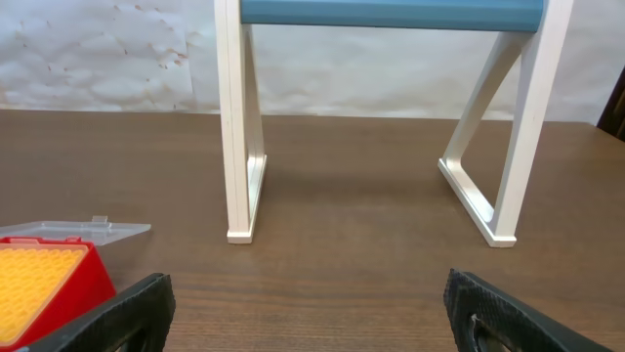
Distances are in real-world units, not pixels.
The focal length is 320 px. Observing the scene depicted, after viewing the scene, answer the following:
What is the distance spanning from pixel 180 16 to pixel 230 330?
514mm

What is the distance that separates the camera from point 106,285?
0.28 metres

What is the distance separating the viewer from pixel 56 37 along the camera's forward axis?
0.56 metres

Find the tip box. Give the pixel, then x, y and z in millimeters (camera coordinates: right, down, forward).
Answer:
[44,284], at (-196, 78, 234)

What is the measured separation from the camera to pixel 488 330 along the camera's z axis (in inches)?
3.04

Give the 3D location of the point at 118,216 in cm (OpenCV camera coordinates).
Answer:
(-22.8, 4.6, 37.8)

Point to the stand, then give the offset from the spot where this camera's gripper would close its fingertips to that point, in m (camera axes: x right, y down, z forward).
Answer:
(391, 15), offset (0.070, -0.172, 0.178)

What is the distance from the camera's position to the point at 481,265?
1.084 feet

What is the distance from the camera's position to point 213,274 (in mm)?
314

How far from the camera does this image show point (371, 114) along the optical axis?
0.64 meters

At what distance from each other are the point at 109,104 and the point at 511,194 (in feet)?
2.25

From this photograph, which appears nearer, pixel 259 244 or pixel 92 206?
pixel 259 244

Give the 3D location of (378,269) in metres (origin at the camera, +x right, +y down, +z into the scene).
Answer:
(0.069, 0.093, 0.324)

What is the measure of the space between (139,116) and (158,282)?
614 mm

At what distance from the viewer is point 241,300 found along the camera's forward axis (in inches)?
11.42

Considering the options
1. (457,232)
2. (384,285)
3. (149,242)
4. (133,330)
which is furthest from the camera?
(457,232)

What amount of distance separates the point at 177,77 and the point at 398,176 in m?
0.44

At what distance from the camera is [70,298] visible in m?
0.24

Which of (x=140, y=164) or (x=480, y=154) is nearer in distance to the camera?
(x=140, y=164)
